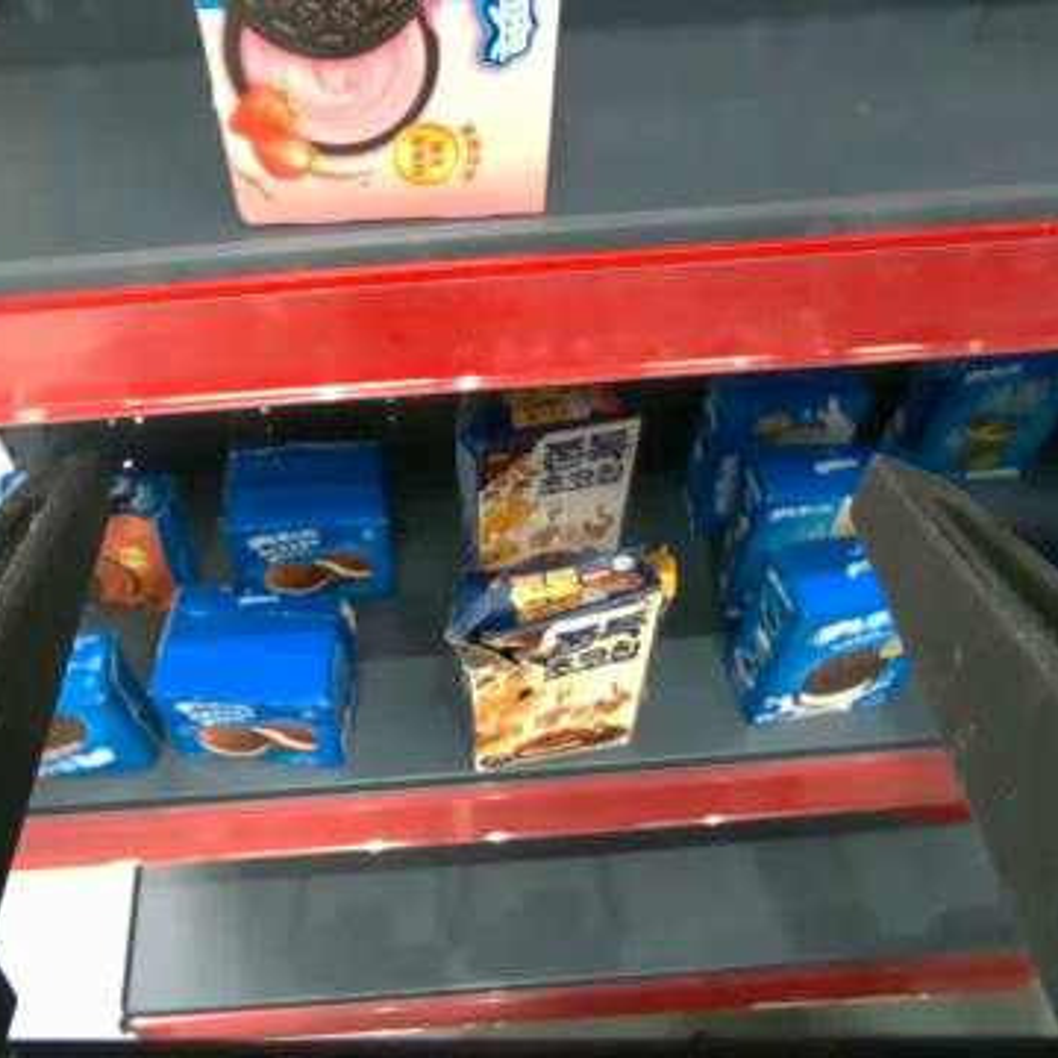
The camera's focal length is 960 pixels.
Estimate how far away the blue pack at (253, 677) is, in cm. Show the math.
True size: about 10.2 cm
Opposite edges: (247, 757), (260, 596)
Apparent size = sqrt((260 - 247)^2 + (757 - 596)^2) = 162 px
Distance = focal length * true size / apparent size = 960 * 10.2 / 162 = 60.4 cm
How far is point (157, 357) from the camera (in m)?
0.291
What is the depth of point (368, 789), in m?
0.598
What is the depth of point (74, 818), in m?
0.596
